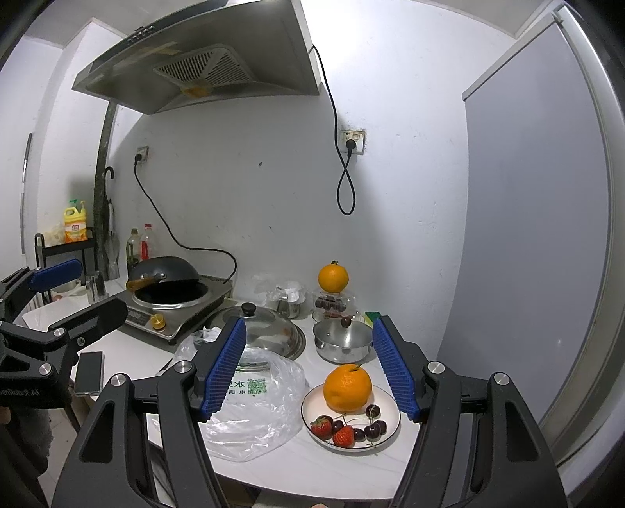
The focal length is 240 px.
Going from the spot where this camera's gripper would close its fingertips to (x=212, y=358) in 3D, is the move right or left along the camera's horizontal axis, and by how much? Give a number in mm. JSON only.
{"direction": "left", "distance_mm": 39}

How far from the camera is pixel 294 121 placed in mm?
801

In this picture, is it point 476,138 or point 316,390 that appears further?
point 476,138

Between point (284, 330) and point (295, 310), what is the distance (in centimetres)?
19.3

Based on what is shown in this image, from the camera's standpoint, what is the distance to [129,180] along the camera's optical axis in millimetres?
950

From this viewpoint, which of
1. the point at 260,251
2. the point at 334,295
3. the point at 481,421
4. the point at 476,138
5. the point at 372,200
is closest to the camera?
the point at 481,421

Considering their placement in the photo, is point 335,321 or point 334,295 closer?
point 335,321

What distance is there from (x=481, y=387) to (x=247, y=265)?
90.3 cm

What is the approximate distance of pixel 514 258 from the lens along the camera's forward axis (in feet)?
1.145

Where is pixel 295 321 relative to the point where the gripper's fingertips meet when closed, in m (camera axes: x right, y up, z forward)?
(-0.047, -0.187, 0.671)

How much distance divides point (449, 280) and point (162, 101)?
1.476 m

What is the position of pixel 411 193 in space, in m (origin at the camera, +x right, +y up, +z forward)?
(0.362, 0.222, 0.781)

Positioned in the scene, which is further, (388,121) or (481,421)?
(388,121)

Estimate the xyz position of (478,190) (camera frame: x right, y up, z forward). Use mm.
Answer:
(444, 170, 501)

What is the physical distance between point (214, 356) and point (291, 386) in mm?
382

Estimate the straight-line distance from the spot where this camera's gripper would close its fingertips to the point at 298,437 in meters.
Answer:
0.345

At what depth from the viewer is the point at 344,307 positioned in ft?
2.353

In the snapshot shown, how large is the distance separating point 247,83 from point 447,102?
802 mm

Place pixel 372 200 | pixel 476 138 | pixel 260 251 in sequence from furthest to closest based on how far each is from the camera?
pixel 260 251 → pixel 372 200 → pixel 476 138

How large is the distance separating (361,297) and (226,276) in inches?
21.09

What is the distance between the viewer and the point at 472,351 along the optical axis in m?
0.457

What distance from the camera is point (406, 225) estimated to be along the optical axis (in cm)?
80.1

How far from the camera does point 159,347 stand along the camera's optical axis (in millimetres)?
521

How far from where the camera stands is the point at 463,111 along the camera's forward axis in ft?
2.242

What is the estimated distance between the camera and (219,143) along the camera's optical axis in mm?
855

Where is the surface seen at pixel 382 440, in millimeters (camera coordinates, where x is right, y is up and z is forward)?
(123, -312, 304)

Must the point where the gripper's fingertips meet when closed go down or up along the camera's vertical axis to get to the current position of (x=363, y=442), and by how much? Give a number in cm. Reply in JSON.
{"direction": "down", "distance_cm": 28.0}
